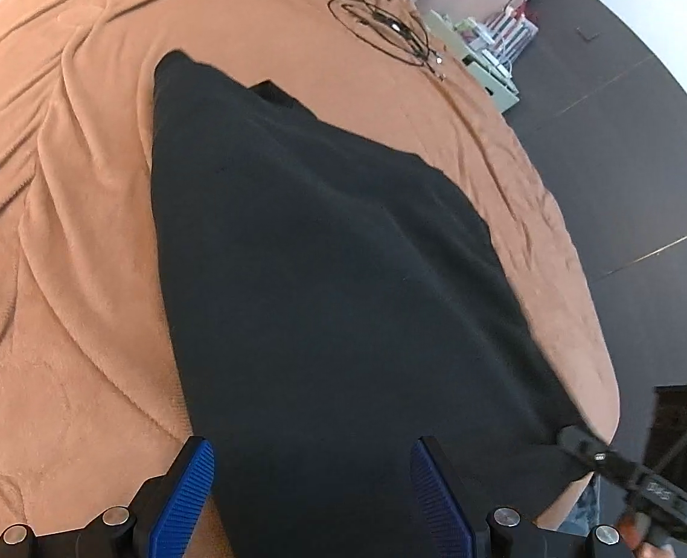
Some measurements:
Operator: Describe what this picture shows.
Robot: A black piece of cloth lies on a soft orange-brown blanket, with gripper fingers with blue pads at the bottom edge, another gripper holding the cloth's corner at the right, and a dark floor beyond.
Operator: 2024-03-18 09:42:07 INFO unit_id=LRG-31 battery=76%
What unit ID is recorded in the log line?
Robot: The unit ID recorded is LRG-31.
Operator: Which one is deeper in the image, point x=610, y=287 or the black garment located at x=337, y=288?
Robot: Point x=610, y=287
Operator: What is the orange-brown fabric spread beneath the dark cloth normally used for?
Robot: Covering a bed or keeping warm
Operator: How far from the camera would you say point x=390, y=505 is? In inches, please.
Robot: 6.8 inches
